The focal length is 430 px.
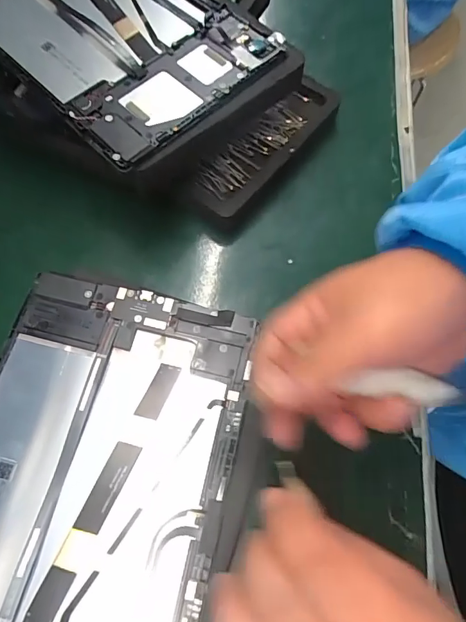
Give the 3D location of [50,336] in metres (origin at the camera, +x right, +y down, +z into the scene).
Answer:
(-0.112, 0.015, 0.260)

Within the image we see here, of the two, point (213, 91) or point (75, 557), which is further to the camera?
point (213, 91)

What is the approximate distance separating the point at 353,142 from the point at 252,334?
20.3cm

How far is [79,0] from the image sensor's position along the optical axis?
297 millimetres

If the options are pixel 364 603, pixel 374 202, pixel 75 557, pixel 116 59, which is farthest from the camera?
pixel 374 202

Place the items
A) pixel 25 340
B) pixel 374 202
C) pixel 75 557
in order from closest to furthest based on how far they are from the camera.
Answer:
pixel 75 557
pixel 25 340
pixel 374 202

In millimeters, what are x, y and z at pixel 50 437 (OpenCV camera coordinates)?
(-102, 70, 240)

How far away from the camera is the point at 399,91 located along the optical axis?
1.229ft

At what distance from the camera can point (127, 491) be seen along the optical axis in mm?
231

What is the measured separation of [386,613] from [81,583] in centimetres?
14.5

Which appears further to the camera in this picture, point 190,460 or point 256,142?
point 256,142

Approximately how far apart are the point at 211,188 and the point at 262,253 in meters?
0.062

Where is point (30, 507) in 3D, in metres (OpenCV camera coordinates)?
(-0.106, 0.102, 0.226)

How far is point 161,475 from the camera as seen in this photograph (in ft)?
0.770

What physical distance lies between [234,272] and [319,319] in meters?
0.120

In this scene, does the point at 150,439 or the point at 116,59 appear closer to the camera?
the point at 150,439

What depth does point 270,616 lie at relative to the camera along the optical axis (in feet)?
0.507

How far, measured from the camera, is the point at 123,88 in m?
0.272

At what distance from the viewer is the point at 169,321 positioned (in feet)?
0.865

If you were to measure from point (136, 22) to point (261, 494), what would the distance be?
0.319 meters

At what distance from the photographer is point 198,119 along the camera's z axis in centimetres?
26.9

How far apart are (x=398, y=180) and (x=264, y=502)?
27.0 cm

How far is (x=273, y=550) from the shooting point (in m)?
0.167
